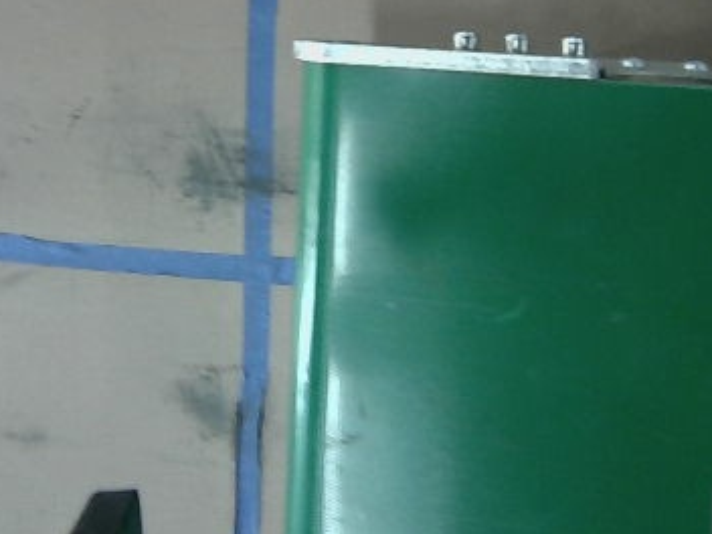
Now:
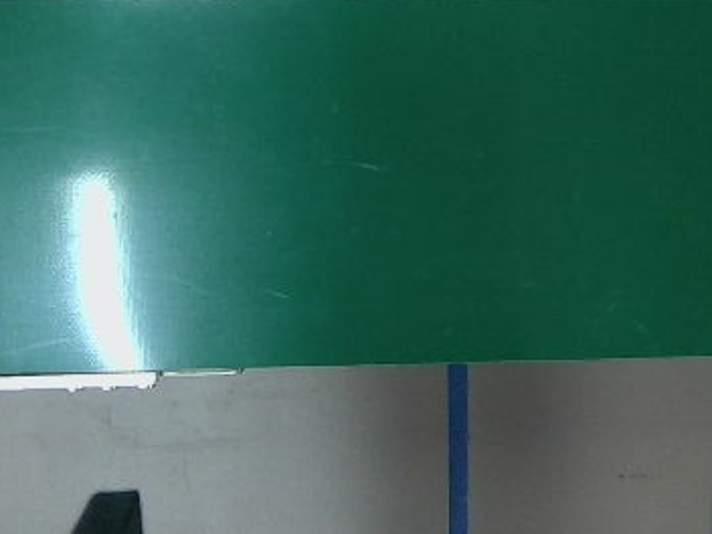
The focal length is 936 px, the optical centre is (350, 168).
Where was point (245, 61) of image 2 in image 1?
out of view
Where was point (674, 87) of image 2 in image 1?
out of view
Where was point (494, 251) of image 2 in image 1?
out of view
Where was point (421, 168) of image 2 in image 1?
out of view
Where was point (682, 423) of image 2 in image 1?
out of view
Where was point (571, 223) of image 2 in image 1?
out of view
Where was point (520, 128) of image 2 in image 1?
out of view
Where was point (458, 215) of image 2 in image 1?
out of view
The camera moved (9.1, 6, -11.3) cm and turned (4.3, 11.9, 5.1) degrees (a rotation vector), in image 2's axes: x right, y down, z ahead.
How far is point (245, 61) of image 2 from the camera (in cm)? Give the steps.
In image 1: out of view, so can't triangulate
Estimated depth ≈ 37.3 cm
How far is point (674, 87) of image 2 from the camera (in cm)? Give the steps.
In image 1: out of view, so can't triangulate
Estimated depth ≈ 38.5 cm
